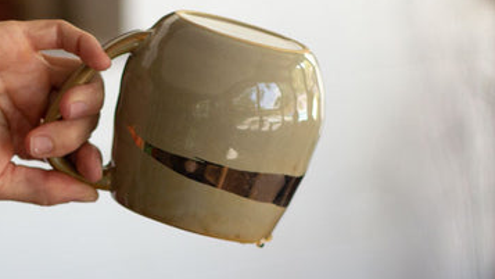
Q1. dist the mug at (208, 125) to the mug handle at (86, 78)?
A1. 8.9 centimetres

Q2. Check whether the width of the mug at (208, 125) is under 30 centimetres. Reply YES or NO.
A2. YES

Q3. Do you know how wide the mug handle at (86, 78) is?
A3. 4.1 centimetres

